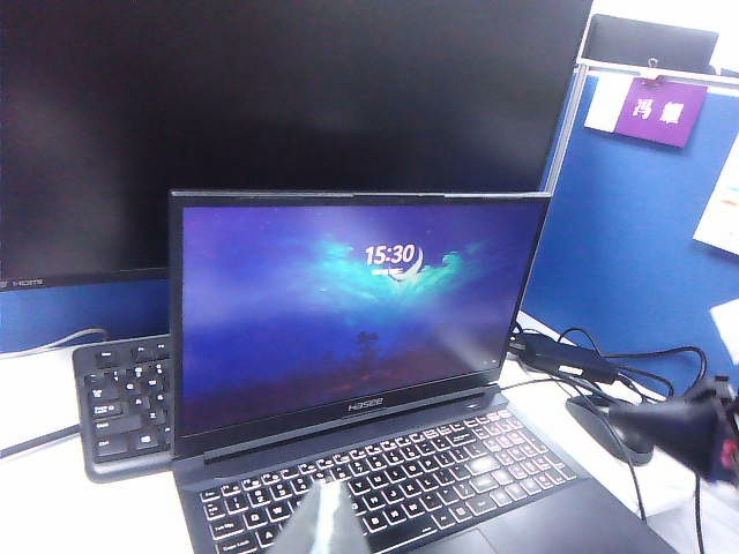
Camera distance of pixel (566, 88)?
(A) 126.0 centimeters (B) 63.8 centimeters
B
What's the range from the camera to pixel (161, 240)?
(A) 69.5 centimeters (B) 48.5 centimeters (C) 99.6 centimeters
B
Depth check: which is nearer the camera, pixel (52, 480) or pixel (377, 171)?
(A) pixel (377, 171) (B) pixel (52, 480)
B
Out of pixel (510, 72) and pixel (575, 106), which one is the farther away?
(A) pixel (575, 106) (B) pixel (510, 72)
A
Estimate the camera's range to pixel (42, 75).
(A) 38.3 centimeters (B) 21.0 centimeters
A
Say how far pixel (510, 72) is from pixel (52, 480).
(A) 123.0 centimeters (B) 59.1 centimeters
B
